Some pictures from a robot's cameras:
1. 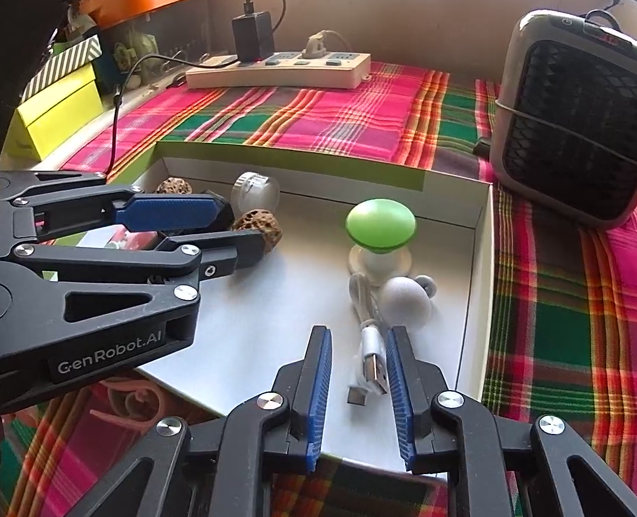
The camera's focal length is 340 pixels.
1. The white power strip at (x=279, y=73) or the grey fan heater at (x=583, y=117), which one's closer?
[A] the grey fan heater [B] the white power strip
[A]
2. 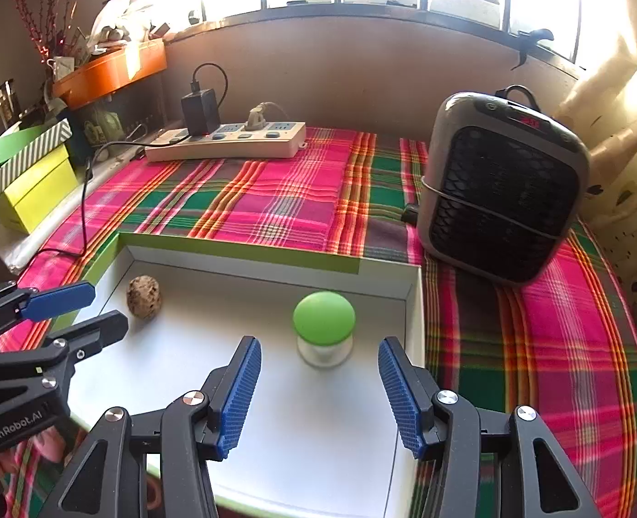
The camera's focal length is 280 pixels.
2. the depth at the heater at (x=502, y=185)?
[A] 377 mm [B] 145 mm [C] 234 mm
[B]
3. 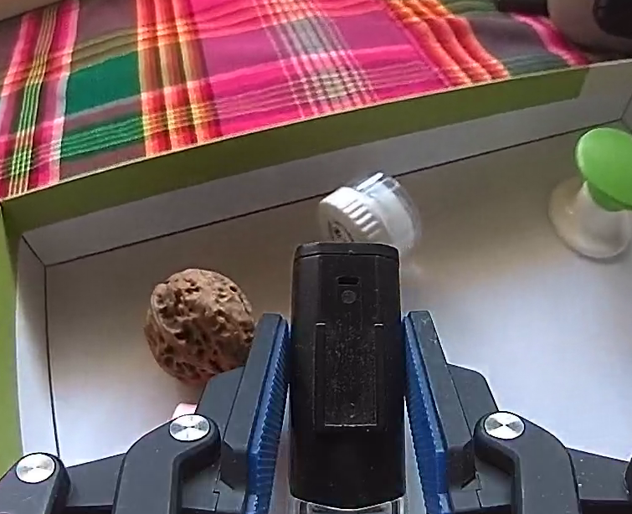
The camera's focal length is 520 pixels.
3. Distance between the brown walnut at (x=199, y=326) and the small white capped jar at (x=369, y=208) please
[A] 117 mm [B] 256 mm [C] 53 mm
[C]
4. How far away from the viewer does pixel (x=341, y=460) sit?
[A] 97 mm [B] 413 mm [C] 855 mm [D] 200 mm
[A]
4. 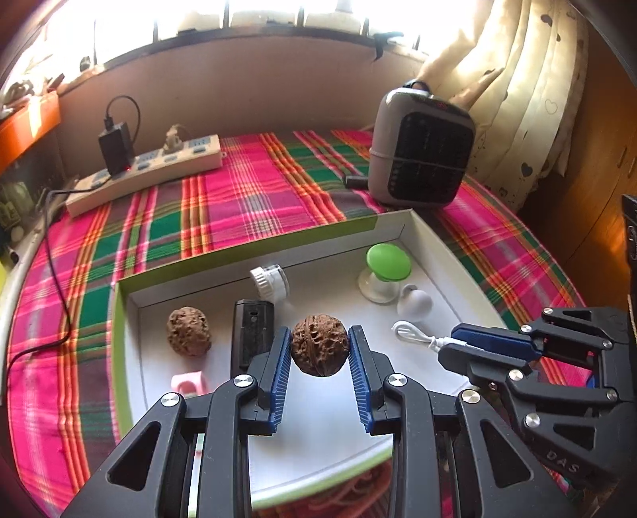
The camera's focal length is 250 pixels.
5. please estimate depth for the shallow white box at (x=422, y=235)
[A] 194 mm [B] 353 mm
[A]
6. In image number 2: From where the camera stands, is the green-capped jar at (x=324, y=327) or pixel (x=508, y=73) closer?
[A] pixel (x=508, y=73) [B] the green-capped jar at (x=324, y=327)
[B]
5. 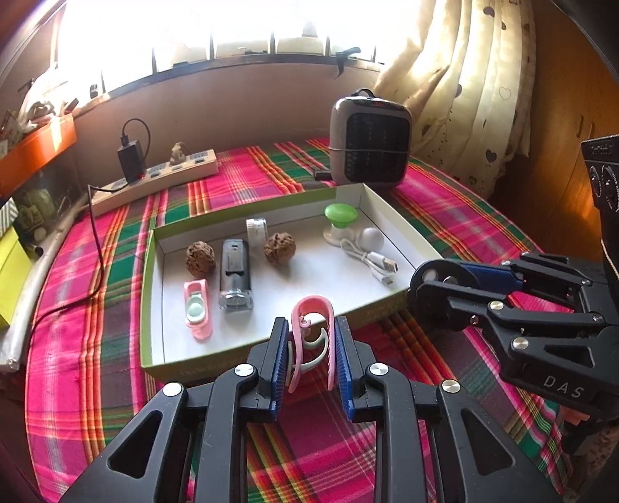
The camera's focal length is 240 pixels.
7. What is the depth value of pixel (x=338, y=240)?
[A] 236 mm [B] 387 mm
[A]
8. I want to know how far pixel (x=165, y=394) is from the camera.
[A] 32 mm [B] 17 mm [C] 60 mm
[C]
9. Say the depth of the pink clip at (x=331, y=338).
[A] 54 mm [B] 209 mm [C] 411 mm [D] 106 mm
[D]
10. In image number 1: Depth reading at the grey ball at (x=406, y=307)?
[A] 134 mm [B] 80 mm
[A]
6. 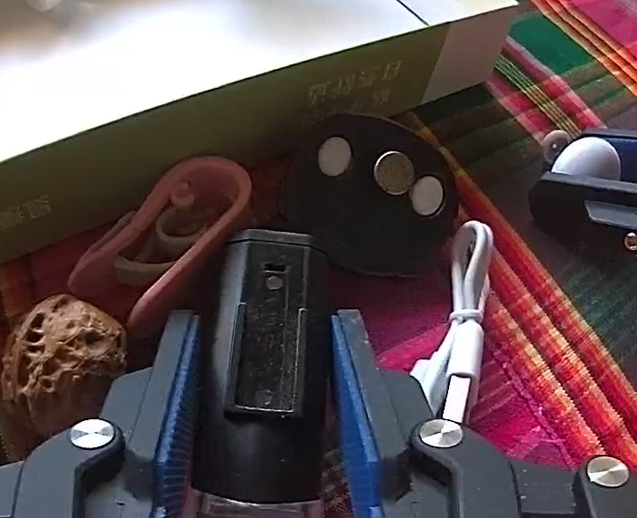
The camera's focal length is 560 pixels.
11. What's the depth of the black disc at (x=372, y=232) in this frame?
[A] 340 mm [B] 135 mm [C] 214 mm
[B]
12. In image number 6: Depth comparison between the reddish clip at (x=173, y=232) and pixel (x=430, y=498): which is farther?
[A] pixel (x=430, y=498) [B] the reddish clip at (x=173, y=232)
[B]
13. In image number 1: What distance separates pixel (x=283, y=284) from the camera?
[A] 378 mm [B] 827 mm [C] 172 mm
[C]
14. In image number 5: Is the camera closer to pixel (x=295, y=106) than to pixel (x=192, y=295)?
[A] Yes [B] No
[B]
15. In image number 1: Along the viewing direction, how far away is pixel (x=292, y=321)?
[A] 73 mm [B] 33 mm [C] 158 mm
[C]
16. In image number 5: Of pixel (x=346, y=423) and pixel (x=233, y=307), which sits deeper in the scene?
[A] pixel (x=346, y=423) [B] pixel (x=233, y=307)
[B]
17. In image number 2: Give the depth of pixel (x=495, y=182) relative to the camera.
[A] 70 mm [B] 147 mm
[B]
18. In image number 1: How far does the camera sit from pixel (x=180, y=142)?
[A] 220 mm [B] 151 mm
[A]
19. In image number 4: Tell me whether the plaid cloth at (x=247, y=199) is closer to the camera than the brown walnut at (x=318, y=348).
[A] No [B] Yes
[A]
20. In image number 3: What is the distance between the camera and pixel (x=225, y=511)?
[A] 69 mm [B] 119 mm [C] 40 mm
[A]
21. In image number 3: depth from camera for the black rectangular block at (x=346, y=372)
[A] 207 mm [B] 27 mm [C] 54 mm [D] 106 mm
[D]
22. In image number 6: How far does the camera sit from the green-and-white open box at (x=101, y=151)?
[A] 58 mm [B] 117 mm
[B]
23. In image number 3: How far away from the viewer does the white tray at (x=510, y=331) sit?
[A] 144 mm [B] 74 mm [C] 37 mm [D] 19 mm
[A]
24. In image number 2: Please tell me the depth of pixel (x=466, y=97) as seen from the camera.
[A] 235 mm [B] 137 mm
[B]
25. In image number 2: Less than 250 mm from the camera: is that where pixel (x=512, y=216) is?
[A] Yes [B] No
[A]
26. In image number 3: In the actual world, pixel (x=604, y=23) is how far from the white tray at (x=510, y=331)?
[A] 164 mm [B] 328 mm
[A]
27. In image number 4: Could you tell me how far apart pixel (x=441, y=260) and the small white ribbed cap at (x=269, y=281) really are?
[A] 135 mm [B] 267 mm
[A]
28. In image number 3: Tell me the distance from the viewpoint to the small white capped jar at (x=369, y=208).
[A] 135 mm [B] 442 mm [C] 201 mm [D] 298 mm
[A]
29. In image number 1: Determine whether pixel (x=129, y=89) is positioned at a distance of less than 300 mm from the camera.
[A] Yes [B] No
[B]
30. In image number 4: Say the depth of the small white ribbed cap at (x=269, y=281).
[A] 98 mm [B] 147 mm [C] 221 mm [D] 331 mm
[B]
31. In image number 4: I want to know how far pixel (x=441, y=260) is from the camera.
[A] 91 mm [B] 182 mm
[B]
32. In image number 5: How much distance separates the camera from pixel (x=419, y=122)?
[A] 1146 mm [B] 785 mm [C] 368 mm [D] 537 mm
[D]
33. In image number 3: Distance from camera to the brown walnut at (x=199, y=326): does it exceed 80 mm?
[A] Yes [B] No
[A]
